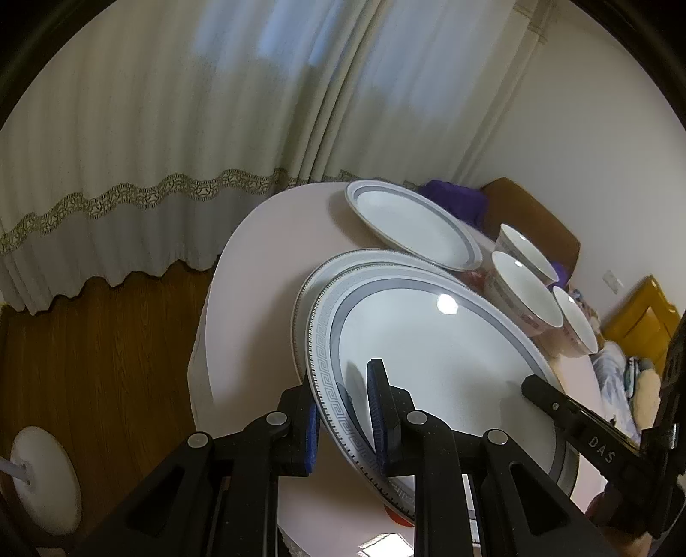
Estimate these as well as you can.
Question: What's the distance to the point at x=511, y=133 from the camera position?
Answer: About 1.210 m

Question: Which object lies further away from the lens, the point at x=527, y=279 or the point at x=343, y=357?
Answer: The point at x=527, y=279

Question: Work out whether the point at x=468, y=219 or the point at x=559, y=324 is the more distant one.
Answer: The point at x=468, y=219

Question: Which object lies further away from the lens, the point at x=430, y=452 or the point at x=196, y=205?
Answer: The point at x=196, y=205

Question: What's the distance between the point at x=196, y=205 and the point at x=468, y=219?
Answer: About 1.371 m

